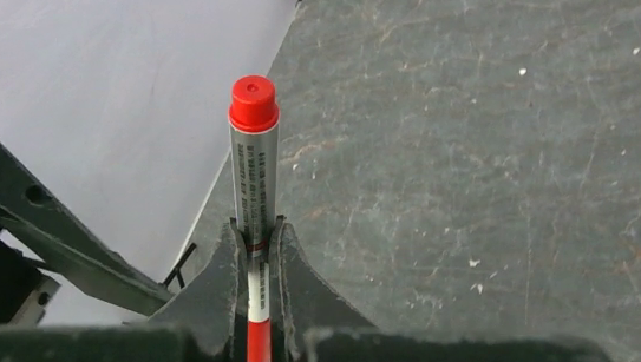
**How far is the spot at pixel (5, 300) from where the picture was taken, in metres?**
0.206 metres

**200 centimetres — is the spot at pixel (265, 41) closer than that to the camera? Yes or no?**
yes

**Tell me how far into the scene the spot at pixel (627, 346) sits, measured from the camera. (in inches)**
15.6 inches

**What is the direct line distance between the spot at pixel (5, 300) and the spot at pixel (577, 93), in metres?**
0.486 metres

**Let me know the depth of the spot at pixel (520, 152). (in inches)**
20.0 inches

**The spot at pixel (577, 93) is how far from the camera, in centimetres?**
49.3 centimetres

